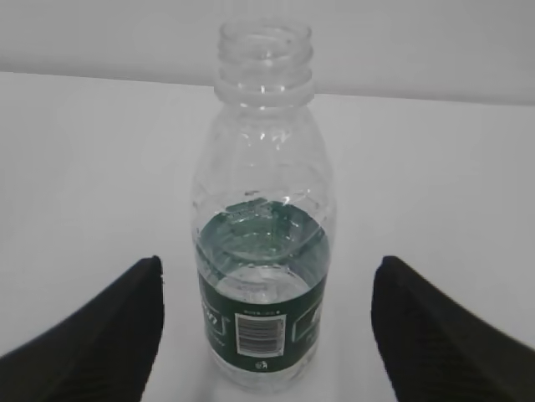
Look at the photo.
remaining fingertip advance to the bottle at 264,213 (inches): 1.2
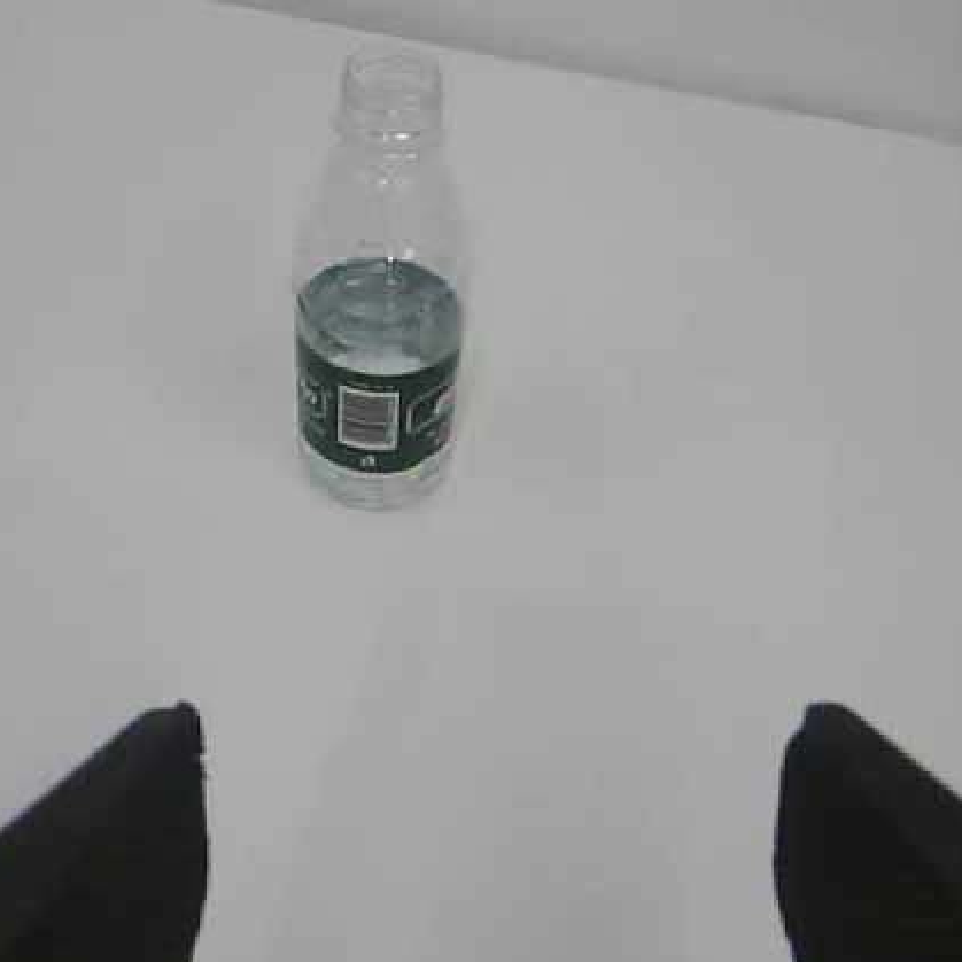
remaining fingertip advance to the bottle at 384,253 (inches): 10.1
